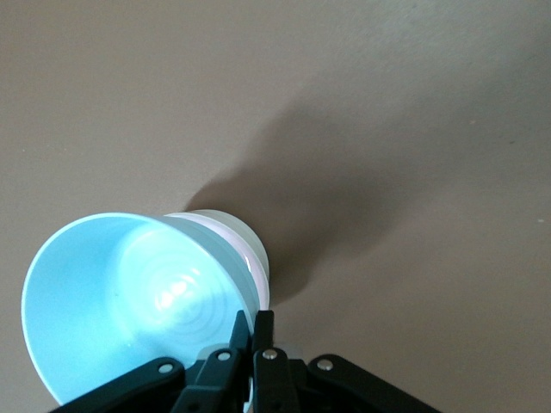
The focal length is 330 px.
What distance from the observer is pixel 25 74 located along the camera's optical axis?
271 millimetres

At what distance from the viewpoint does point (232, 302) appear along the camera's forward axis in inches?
7.22

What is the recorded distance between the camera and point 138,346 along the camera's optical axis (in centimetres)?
18.8

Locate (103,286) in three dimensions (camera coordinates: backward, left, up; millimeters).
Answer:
(-182, 96, -43)

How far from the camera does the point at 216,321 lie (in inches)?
7.34

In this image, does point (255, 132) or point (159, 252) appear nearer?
point (159, 252)

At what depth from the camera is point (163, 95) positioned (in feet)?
0.83

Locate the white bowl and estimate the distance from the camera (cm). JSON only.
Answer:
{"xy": [238, 225], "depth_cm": 24.4}

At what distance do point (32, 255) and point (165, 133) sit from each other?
19.0 centimetres

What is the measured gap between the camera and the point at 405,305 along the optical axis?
254 mm

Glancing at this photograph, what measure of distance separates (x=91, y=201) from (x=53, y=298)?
0.15m

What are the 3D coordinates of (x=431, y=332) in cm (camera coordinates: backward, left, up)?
(-25.5, -11.9, -9.6)

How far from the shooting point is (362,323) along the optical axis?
265 mm

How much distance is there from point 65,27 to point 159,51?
0.08 m

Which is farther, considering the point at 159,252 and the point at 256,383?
the point at 159,252

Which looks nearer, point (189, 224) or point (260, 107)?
point (189, 224)

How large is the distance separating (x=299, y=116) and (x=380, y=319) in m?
0.17

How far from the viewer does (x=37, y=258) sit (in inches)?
5.60
